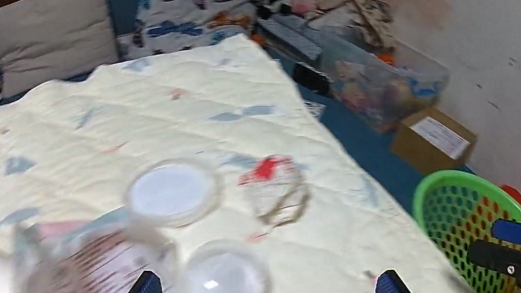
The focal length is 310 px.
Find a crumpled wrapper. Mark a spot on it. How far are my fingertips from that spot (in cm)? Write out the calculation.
Where the fingertips would meet: pixel (266, 273), depth ≈ 13.1 cm
Crumpled wrapper: pixel (275, 189), depth ≈ 25.2 cm
Ahead = object depth - fingertip depth = 25.2 - 13.1 = 12.1 cm
Right of the fingertips ≈ 0.7 cm
Down from the fingertips ≈ -3.7 cm
Total distance = sqrt(ahead^2 + right^2 + down^2) = sqrt(12.1^2 + 0.7^2 + (-3.7)^2) = 12.7 cm
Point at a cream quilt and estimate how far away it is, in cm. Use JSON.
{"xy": [318, 131], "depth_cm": 38.7}
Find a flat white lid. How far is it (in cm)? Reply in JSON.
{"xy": [171, 194], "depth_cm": 28.5}
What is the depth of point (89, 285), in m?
0.18
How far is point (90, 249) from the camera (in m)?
0.18
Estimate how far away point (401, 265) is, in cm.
25.5
